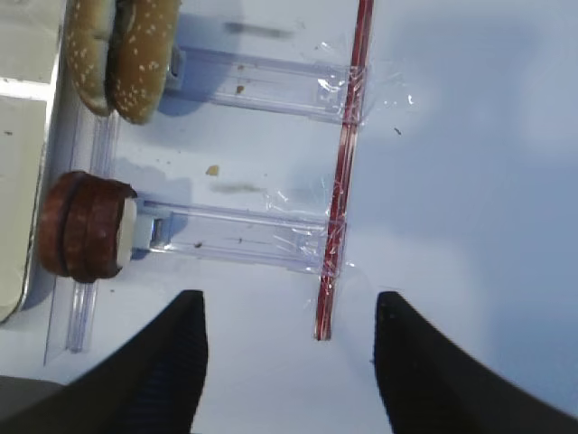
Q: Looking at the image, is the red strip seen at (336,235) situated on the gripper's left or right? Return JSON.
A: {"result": "right"}
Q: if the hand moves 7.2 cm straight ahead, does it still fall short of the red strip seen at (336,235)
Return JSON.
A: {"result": true}
